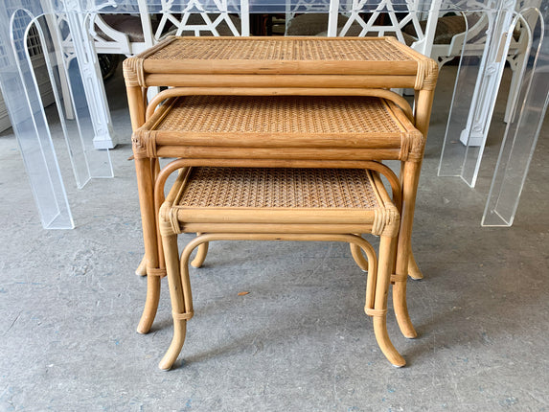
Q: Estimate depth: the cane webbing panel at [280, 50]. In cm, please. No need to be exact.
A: Approx. 117 centimeters
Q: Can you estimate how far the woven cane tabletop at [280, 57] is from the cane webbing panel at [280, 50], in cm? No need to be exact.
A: Approx. 7 centimeters
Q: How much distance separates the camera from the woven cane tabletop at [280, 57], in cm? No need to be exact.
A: Approx. 110 centimeters
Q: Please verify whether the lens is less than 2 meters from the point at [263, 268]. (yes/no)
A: Yes
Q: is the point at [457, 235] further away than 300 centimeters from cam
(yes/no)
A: No
